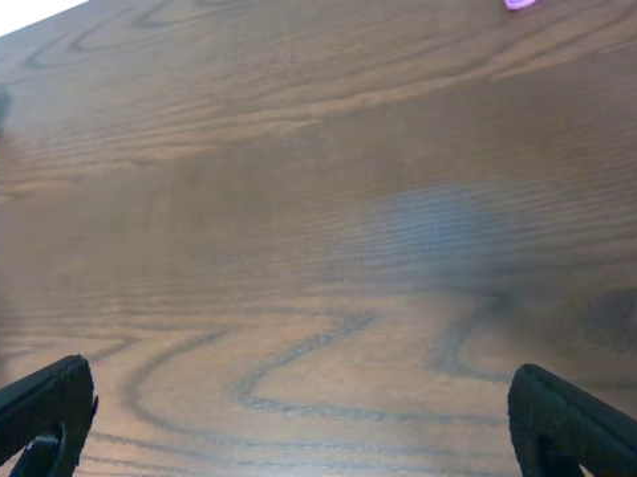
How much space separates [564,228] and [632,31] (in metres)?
0.172

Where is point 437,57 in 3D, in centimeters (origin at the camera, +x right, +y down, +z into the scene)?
(10.2, -15.6, 37.3)

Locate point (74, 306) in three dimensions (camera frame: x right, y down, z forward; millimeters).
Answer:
(-222, 62, 379)

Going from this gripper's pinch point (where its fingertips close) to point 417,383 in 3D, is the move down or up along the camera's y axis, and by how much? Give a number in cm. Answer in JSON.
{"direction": "down", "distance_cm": 5.6}

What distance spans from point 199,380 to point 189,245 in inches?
4.58

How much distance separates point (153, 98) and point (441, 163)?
327mm

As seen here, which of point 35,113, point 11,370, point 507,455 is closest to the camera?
point 507,455

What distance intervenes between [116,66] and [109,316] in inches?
13.09

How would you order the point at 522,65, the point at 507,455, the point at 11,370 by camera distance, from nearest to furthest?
the point at 507,455, the point at 522,65, the point at 11,370

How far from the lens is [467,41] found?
1.218 feet

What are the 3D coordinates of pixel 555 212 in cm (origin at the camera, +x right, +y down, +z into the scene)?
(15.5, -1.7, 28.9)

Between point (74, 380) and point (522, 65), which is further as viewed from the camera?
point (522, 65)

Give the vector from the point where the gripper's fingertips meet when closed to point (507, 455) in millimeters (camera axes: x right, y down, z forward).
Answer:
(109, 85, 146)

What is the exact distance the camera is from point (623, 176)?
286 millimetres

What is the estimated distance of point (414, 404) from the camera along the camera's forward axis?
10.44 inches

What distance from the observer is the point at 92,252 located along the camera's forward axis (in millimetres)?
401

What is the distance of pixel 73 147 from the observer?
0.480 m

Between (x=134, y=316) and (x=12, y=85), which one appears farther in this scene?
(x=12, y=85)

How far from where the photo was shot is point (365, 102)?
0.377 m

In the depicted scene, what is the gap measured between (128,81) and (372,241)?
0.376 meters

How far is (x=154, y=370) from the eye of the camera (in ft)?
1.074

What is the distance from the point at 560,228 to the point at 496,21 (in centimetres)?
19.8

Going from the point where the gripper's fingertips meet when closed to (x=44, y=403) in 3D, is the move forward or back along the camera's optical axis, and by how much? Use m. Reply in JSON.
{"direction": "back", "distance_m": 0.018}

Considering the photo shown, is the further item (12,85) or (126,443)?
(12,85)

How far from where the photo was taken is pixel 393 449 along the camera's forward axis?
10.16 inches

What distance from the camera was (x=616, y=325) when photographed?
0.252 metres

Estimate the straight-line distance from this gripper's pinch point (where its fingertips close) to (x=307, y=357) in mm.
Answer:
208
